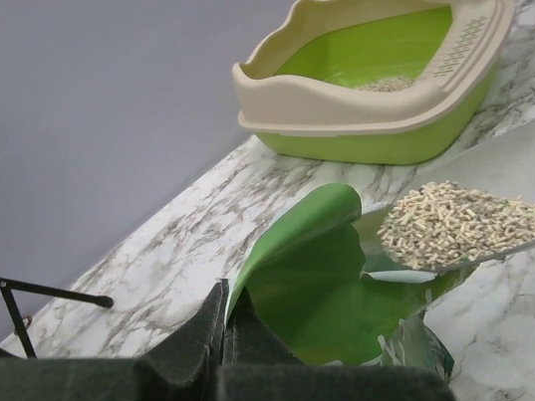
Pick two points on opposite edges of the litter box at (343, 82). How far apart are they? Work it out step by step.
Real size: about 34.0 cm
Endpoints: (234, 82), (491, 82)
Size in pixels = 491 - 234 = 257 px
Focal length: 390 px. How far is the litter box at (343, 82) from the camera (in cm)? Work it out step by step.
Distance from the camera = focal length * real size / size in pixels = 390 * 34.0 / 257 = 51.6 cm
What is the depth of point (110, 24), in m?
0.582
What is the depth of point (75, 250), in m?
0.720
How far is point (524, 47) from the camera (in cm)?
54.8
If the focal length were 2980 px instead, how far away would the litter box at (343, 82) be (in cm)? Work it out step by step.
Distance from the camera = focal length * real size / size in pixels = 2980 * 34.0 / 257 = 394.2 cm
